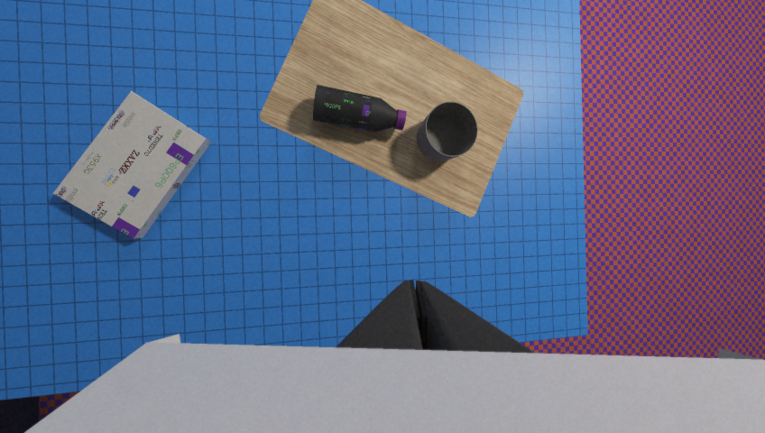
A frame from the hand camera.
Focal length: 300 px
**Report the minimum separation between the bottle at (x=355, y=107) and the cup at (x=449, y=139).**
2.9 cm

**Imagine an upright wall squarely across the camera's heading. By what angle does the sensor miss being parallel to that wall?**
80 degrees

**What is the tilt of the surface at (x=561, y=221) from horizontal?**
0 degrees

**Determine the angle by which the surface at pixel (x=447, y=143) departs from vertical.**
90 degrees

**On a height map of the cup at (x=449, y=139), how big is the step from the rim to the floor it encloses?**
5.4 cm

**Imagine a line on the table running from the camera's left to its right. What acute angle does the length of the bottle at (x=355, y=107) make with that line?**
8 degrees

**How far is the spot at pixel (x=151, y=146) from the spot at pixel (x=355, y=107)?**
29.4 cm

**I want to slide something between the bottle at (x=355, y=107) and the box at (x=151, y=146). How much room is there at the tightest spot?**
15.6 cm

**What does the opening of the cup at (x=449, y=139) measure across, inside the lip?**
8.2 cm

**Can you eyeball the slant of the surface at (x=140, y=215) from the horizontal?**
0 degrees

